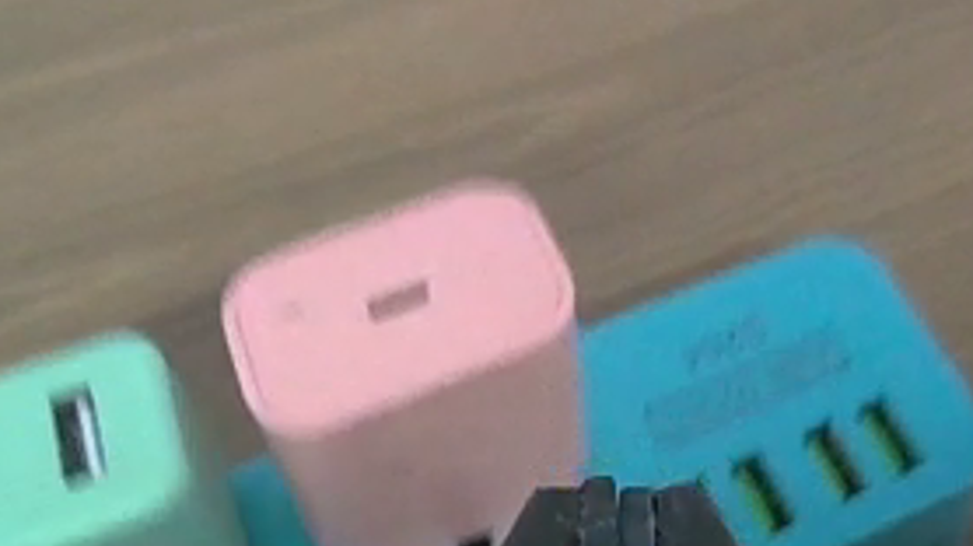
Q1. Edge to edge, how wide is the pink charger?
A1. ~3.8 cm

Q2. Estimate the distance between the camera and the plug at [33, 530].
A2. ~15.3 cm

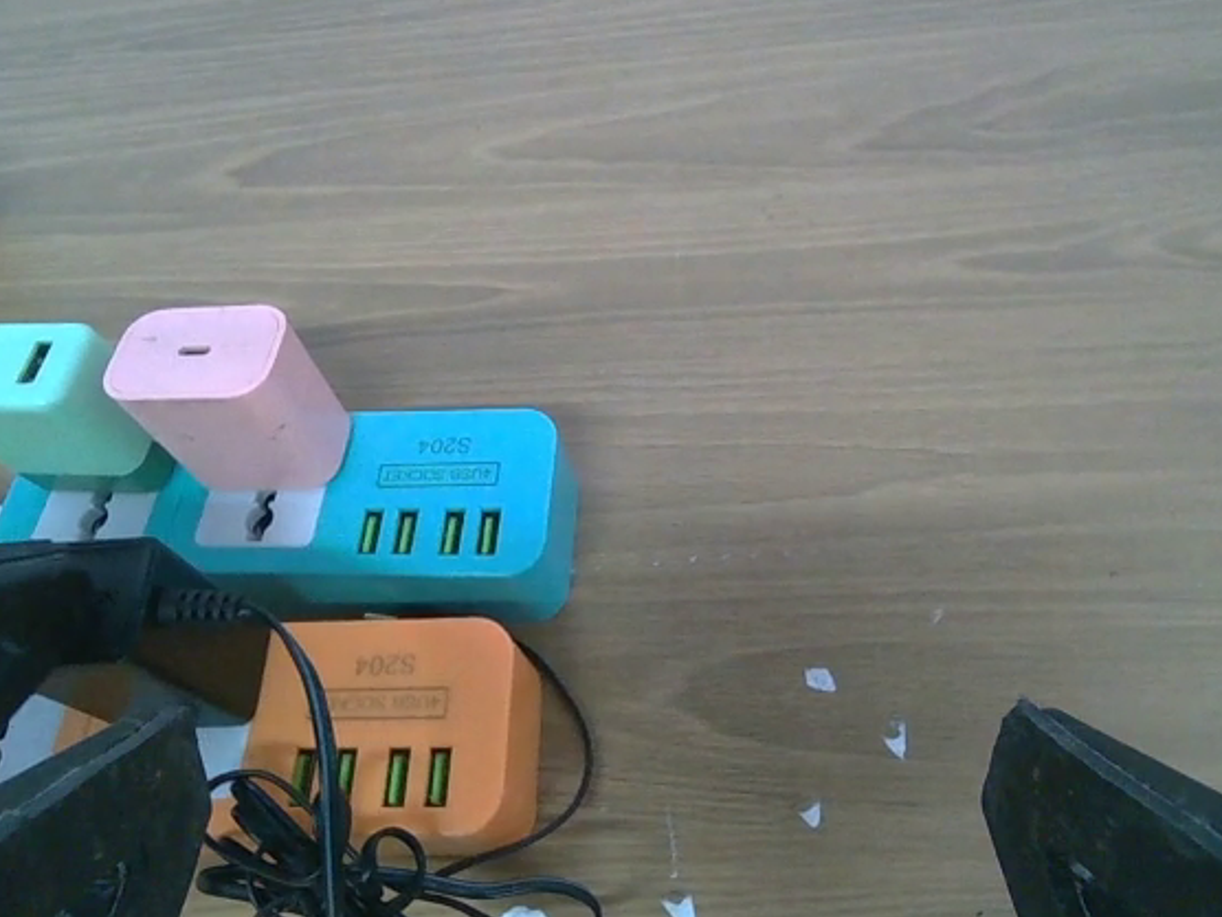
Q3. Edge to edge, how wide is the plug at [223, 381]?
A3. ~5.0 cm

Q4. Estimate the distance between the camera and the plug at [223, 381].
A4. ~19.1 cm

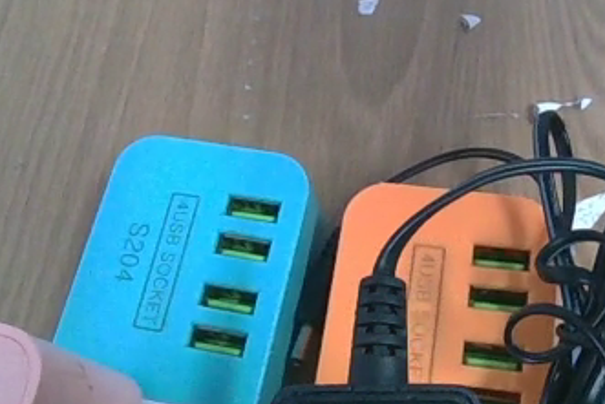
Q5. Edge to edge, how wide is the teal power strip at [183, 295]?
A5. ~5.0 cm

Q6. Estimate the distance between the camera and the orange socket strip at [468, 265].
A6. ~15.7 cm

